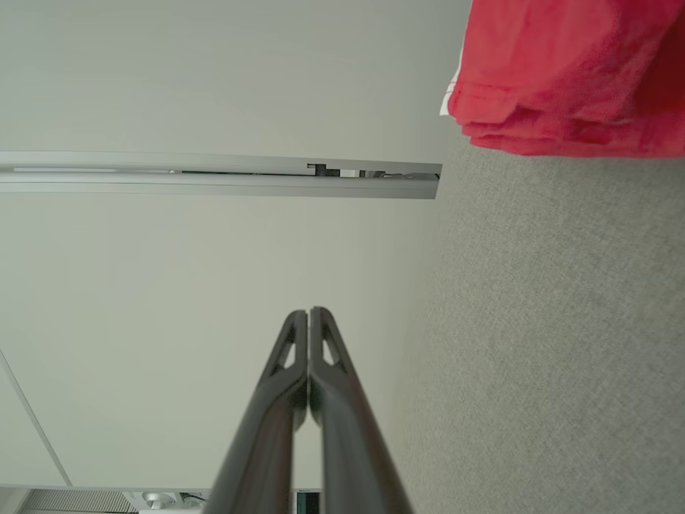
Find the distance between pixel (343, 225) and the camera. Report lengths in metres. 0.724 metres.
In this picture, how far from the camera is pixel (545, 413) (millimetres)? 197 millimetres.
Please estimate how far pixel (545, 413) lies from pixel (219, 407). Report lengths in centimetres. 83.3 centimetres.
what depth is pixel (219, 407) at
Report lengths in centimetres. 85.6 centimetres.
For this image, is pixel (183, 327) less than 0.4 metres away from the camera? No.
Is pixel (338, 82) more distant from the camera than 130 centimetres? No.
